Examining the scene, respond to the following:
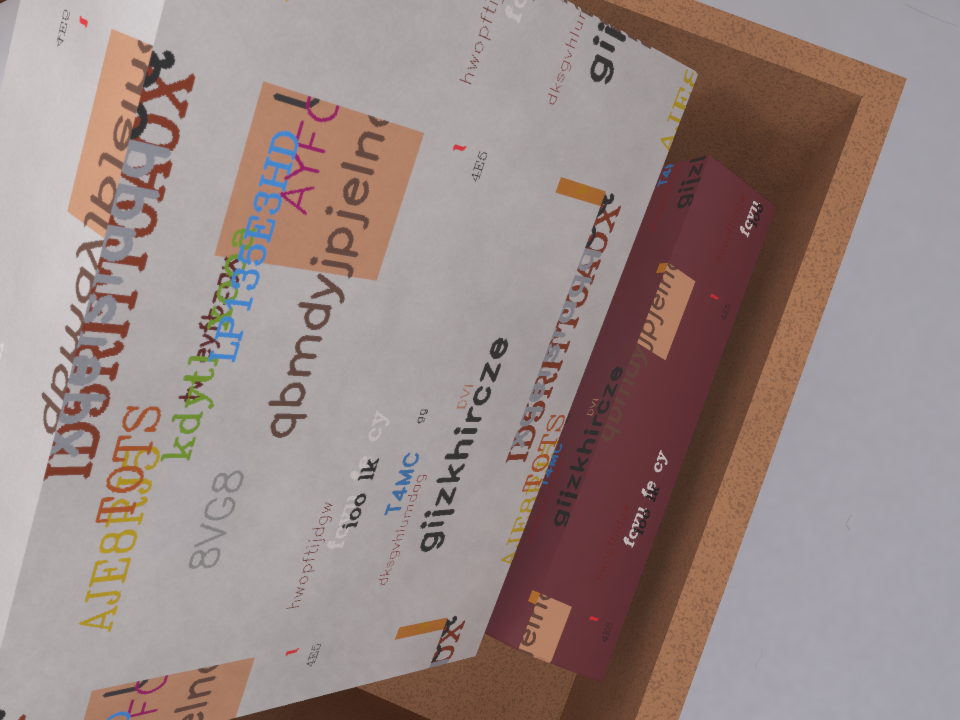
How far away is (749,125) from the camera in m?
0.388

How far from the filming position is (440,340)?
252mm

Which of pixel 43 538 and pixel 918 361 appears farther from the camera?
pixel 918 361

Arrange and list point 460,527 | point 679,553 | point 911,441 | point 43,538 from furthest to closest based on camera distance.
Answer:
point 911,441
point 679,553
point 460,527
point 43,538

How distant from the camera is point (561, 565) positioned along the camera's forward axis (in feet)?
1.055

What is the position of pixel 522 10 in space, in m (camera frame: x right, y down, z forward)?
(0.010, -0.081, 0.226)

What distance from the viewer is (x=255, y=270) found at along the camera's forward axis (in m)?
0.204

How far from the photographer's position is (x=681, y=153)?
434 mm

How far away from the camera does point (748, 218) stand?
0.361 m

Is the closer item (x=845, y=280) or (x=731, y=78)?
(x=731, y=78)

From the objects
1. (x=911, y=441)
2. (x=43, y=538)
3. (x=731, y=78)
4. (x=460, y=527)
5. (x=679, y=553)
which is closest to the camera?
(x=43, y=538)

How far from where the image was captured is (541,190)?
0.256 metres

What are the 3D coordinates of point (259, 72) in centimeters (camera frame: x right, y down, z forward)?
(-4.2, -5.5, 18.7)

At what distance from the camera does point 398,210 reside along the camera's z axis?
0.738ft

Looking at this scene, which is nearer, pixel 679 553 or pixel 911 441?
pixel 679 553

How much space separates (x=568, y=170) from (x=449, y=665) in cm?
28.5

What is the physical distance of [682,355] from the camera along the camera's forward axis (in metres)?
0.346

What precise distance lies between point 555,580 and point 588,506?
27mm

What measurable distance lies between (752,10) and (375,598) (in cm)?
40.5

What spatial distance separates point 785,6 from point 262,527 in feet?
1.435

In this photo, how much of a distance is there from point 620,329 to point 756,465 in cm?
6.8

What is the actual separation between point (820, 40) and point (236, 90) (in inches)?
17.00

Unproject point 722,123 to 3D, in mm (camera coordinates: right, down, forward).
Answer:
(98, -96, 395)
